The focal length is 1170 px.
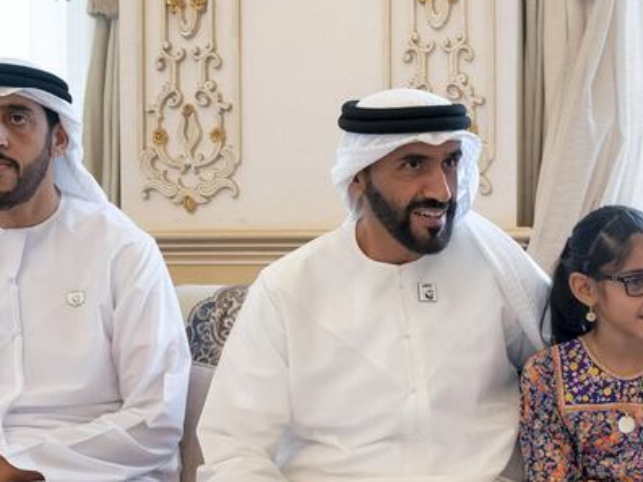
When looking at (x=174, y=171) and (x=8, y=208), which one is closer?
(x=8, y=208)

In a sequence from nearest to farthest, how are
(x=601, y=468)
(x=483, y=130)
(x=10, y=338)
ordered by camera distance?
(x=601, y=468) < (x=10, y=338) < (x=483, y=130)

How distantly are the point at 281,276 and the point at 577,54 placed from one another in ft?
4.78

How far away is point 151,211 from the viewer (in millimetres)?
3514

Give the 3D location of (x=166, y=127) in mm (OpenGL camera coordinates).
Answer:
(-457, 335, -3507)

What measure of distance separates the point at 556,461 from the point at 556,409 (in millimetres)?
101

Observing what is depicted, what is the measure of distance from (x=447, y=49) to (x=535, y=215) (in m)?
0.54

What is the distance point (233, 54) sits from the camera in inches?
137

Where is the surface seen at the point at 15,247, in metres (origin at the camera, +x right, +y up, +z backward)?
(-0.70, -0.02, -2.71)

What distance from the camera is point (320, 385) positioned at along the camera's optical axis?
2286 mm

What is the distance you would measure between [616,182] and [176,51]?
134 centimetres

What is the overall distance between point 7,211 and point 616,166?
1679 millimetres

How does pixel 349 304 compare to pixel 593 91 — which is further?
pixel 593 91

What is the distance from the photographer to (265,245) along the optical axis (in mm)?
3423

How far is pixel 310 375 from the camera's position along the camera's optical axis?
2.28 metres

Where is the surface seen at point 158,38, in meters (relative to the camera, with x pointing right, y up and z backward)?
(-0.48, 0.60, -3.51)

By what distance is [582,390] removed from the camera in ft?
7.15

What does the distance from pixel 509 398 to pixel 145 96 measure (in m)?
1.67

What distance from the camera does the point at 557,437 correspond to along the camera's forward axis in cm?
217

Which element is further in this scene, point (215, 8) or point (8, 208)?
point (215, 8)

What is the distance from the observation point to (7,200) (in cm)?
268

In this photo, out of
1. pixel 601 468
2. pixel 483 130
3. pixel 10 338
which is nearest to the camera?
pixel 601 468

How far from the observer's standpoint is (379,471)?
2228mm
